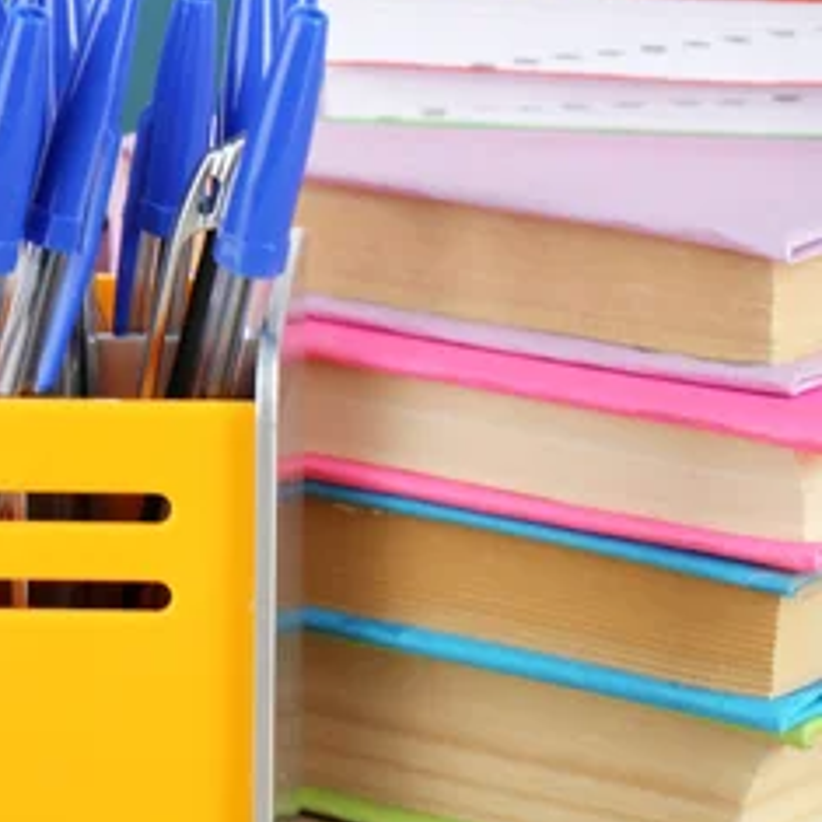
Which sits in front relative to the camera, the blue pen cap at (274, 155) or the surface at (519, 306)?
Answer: The blue pen cap at (274, 155).
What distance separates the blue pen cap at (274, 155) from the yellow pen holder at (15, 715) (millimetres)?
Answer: Approximately 107mm.
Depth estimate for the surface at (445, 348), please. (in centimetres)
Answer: Approximately 73.8cm.
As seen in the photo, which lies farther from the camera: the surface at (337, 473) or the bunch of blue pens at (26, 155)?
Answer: The surface at (337, 473).
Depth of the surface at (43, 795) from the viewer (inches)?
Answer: Approximately 25.9in.
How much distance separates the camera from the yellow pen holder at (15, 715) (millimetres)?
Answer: Approximately 657mm.
